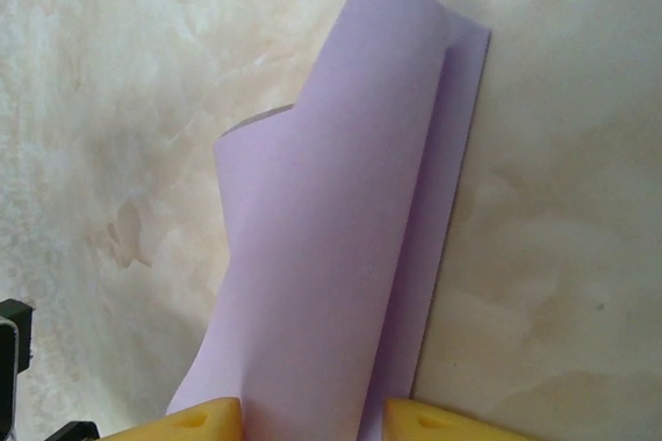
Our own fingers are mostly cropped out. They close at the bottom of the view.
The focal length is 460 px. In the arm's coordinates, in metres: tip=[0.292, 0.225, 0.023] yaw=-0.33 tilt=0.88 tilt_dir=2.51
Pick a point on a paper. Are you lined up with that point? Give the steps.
Paper: at (338, 202)
Spot straight below the gripper: (314, 421)
Offset right in the image ≈ 0.006 m
Offset up in the image ≈ 0.045 m
Image right, in the arm's axes = (cos(yaw), sin(yaw)) = (cos(-0.33), sin(-0.33)) = (0.946, -0.324)
Image up, in the arm's axes = (-sin(yaw), cos(yaw)) = (0.324, 0.946)
Move = offset right × image right + offset up × image up = 0.006 × (0.946, -0.324) + 0.045 × (0.324, 0.946) = (0.020, 0.041) m
Goal = tip + move = (0.292, 0.225) + (0.020, 0.041) = (0.312, 0.266) m
Distance to move = √(0.020² + 0.041²) = 0.046 m
Lined up (within 0.02 m)? 0.046 ≥ 0.02, so no
